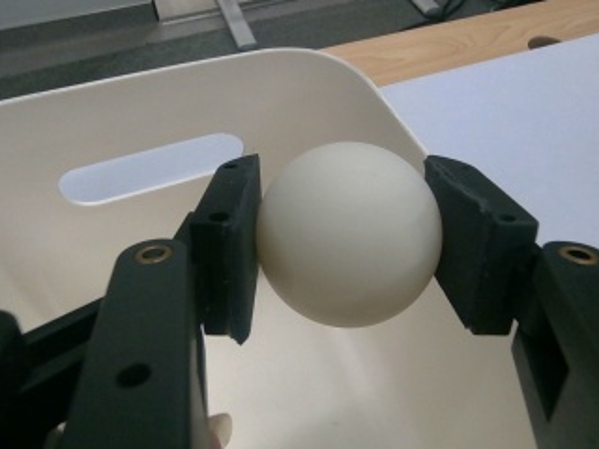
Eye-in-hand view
Checking the surface at 380,120 against the surface at 416,204, the farther from the camera turns out to be the surface at 380,120.
The additional distance from the camera to the surface at 438,100, beyond the surface at 233,60, is 20.1 cm.
Looking through the camera, the surface at 493,315 is about 8.6 cm away.
Of the two, the surface at 251,19 and the surface at 362,281, the farther is the surface at 251,19.
